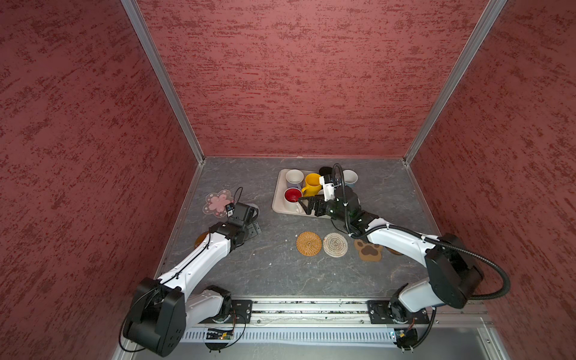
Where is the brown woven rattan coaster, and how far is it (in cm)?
(309, 243), 91.8 cm
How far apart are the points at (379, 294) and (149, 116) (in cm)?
110.7
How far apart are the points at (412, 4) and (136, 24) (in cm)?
93.8
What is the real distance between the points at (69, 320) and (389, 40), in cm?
128.5
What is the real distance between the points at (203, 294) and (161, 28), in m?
0.910
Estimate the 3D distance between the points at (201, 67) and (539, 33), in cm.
109.4
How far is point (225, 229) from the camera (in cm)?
61.2
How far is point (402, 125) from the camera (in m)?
1.098
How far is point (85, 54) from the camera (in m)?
0.585
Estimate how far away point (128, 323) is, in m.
0.414
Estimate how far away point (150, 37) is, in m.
0.797
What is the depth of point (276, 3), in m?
0.710
